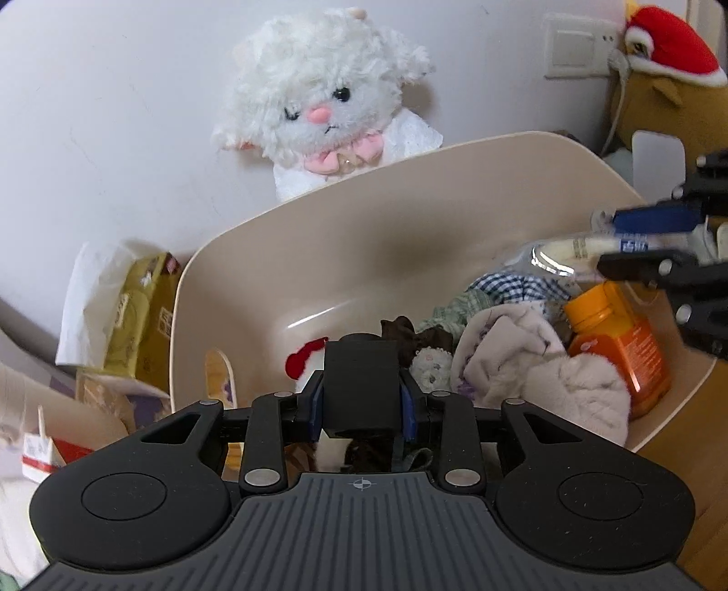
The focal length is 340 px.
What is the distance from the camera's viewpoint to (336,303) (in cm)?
31.0

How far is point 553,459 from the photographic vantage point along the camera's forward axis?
0.061m

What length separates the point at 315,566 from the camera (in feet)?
0.129

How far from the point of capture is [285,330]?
1.019 ft

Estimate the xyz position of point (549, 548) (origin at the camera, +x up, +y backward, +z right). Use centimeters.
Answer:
(-4.0, -3.8, 3.0)

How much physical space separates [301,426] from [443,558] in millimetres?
66

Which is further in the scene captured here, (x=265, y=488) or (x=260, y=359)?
(x=260, y=359)

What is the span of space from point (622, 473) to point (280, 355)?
0.924 feet

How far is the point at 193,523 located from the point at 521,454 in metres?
0.070

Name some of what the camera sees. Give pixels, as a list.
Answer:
- white plush lamb (328, 105)
- tissue pack (123, 309)
- beige plastic bin (346, 237)
- small red-capped toy (303, 359)
- orange bottle (619, 337)
- pink fleece cloth (546, 373)

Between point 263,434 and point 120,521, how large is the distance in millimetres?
43

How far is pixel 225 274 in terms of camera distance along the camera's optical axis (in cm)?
26.3

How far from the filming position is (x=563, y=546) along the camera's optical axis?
0.038 m

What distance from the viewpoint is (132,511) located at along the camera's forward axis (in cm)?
4.2

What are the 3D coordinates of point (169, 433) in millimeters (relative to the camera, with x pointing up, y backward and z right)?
(-36, -77, -54)

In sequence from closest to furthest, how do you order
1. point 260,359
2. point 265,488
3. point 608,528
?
point 608,528, point 265,488, point 260,359

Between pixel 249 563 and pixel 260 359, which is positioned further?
pixel 260 359

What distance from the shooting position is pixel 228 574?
3.5 centimetres
